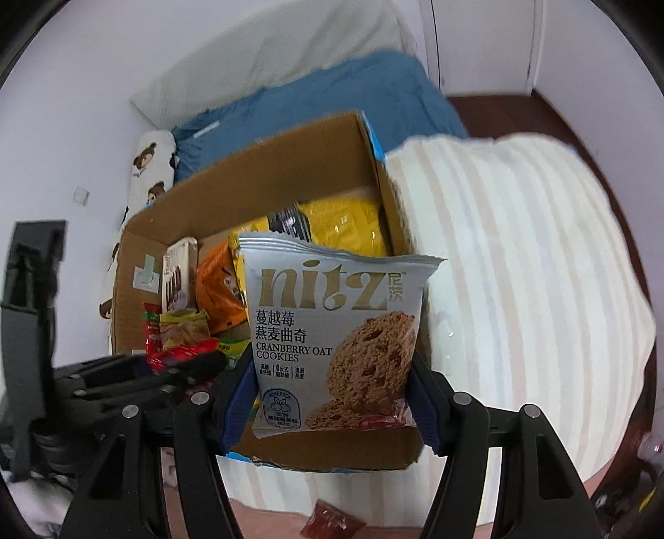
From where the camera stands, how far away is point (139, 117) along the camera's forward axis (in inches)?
41.45

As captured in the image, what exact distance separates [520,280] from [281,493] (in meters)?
0.40

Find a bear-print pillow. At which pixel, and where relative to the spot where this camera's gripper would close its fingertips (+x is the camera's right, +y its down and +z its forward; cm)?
(145,170), offset (-98.9, -63.2, 90.4)

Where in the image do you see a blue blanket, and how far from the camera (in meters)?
[311,100], 1.034 meters

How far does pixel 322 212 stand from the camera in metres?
0.25

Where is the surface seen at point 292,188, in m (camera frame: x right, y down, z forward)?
(-0.041, -0.106, 0.281)

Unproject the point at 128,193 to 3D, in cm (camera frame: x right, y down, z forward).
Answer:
(-110.1, -48.4, 104.3)

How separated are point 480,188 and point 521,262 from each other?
9.7cm

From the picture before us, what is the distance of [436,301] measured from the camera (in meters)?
0.25

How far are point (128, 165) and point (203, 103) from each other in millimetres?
593

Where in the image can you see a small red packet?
[327, 523]

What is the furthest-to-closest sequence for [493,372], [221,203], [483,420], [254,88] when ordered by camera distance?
[254,88] > [221,203] > [493,372] > [483,420]

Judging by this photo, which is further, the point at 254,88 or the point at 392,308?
the point at 254,88

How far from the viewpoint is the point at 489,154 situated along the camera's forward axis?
10.08 inches

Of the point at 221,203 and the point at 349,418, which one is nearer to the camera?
the point at 349,418

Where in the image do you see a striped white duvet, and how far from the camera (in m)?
(518, 290), 0.215 m

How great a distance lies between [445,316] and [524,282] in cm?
9.9

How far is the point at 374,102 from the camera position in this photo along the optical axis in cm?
89.8

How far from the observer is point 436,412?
0.223 ft

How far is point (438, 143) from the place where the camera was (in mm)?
286

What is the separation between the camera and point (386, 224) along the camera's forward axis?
242mm

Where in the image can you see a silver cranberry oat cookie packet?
(332, 332)
